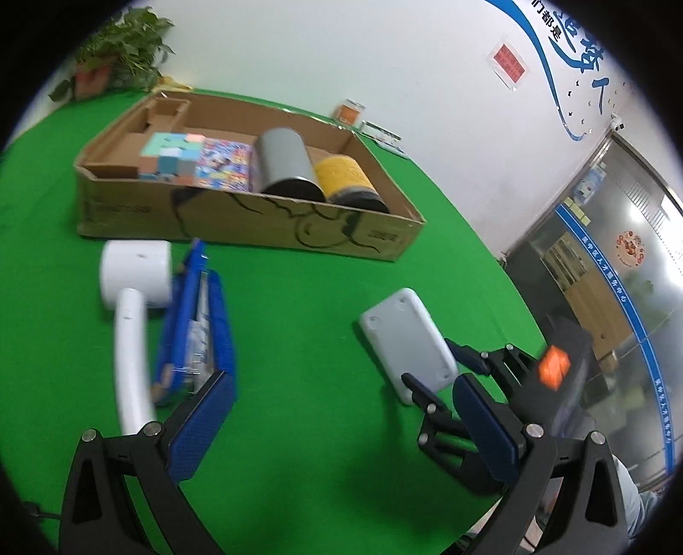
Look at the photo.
Distance of pixel 300,273 from the lens, in centimetres? Roughly is fine.
28
I need the actual distance from pixel 377,312 to pixel 276,232, not the on-screen one. Use centimetres. Roughly is fine.
13
Depth reading at pixel 557,256, in centimetres? Roughly is fine.
164
Tell me the distance from the viewpoint to pixel 261,172. Use centimetres. Roughly is fine.
25
